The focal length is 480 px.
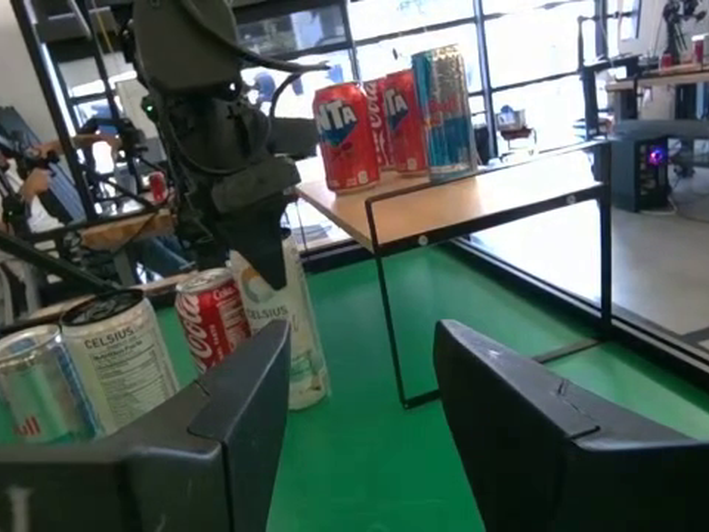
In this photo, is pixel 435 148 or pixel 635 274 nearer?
pixel 435 148

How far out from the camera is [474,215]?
1.271ft

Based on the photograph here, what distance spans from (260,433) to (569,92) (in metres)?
4.257

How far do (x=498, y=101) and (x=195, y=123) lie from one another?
3.844 meters

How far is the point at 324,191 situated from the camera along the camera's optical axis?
2.030 ft

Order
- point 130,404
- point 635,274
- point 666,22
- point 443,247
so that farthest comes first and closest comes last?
point 666,22, point 635,274, point 443,247, point 130,404

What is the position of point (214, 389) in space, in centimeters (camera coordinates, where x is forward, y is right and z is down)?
(7.1, -2.1, 1.9)

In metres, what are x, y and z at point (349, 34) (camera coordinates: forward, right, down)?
(3.513, -0.041, -1.694)

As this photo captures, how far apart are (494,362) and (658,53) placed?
4076 mm

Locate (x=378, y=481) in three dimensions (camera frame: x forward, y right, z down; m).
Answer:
(0.349, 0.017, 0.156)

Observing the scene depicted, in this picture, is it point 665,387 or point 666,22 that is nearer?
point 665,387

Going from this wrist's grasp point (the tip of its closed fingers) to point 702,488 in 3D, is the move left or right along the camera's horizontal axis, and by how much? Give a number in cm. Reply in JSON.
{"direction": "right", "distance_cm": 2.4}

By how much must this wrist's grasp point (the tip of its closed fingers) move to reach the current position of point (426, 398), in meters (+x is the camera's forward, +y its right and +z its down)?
(0.317, 0.058, 0.098)

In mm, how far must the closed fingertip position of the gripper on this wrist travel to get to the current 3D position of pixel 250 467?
45

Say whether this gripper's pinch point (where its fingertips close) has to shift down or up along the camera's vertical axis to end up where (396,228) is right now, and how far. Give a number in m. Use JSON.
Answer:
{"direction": "up", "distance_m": 0.049}

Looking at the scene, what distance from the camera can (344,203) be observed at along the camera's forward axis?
20.70 inches

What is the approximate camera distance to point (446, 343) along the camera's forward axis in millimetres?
99

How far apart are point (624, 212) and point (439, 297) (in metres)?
3.321

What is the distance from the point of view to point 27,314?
81.2cm

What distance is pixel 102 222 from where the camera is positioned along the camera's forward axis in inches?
67.34

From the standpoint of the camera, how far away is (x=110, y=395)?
0.331 metres

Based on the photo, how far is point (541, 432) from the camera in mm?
65

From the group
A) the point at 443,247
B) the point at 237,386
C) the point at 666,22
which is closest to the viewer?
the point at 237,386

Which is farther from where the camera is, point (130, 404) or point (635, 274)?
point (635, 274)

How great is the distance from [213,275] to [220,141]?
0.415ft

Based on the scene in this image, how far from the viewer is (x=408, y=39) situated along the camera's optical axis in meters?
3.606

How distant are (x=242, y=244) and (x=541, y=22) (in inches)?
157.35
